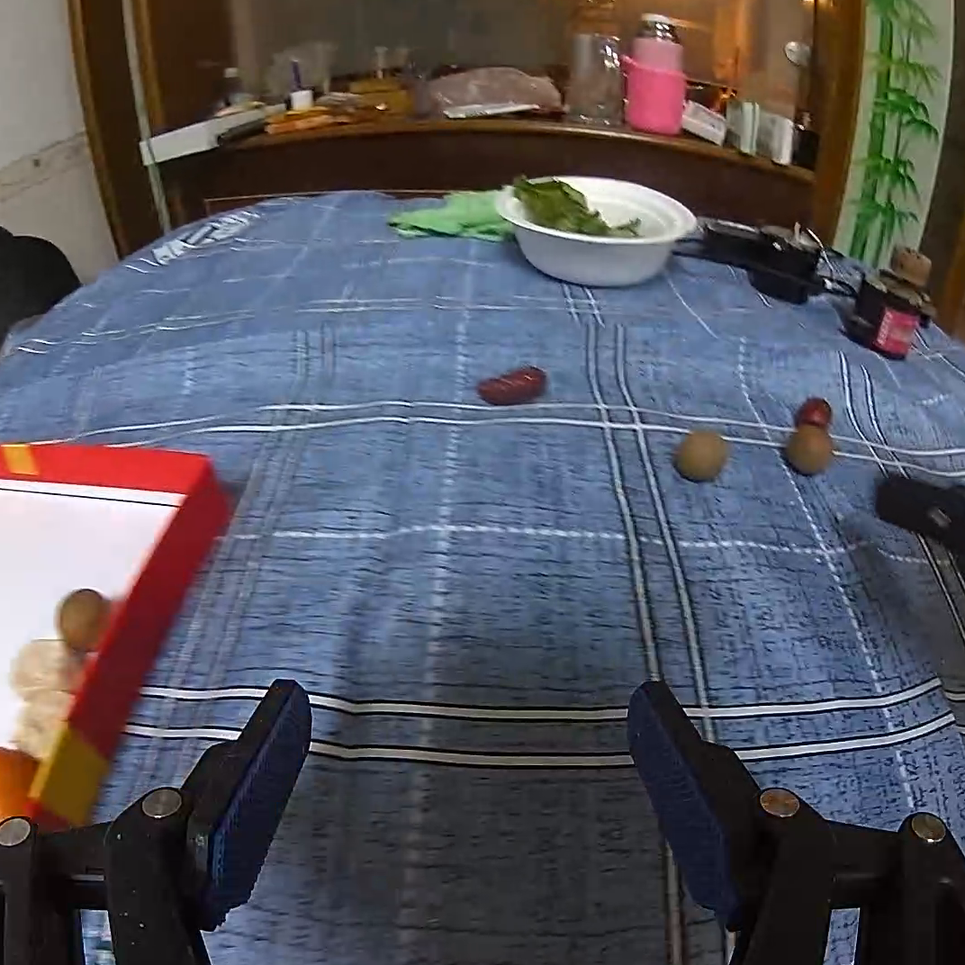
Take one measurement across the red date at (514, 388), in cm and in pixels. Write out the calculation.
True size ≈ 3.3 cm
Edges: (482, 399), (547, 377)
Size in pixels = √((547 - 482)² + (399 - 377)²) = 69 px
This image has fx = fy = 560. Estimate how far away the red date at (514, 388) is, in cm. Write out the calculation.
Depth = focal length · true size / size in pixels = 560 · 3.3 / 69 = 26.8 cm
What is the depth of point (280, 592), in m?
0.186
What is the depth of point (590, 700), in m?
0.157
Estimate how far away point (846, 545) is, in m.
0.193
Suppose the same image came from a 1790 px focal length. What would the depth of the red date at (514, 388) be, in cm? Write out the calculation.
Depth = focal length · true size / size in pixels = 1790 · 3.3 / 69 = 85.6 cm
